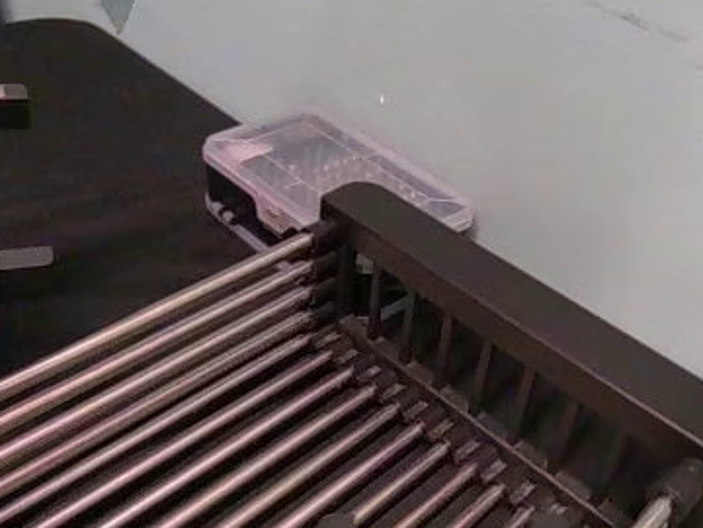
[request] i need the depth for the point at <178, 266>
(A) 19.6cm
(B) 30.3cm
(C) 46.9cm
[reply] C
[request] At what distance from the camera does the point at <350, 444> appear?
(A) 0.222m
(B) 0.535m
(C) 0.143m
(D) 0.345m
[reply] D
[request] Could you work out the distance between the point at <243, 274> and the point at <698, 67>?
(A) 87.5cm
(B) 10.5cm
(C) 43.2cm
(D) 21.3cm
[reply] D
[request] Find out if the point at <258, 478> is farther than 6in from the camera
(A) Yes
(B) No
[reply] A
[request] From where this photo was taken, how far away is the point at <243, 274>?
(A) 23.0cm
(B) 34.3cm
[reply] B
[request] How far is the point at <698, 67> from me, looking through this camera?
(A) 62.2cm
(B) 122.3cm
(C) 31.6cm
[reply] C
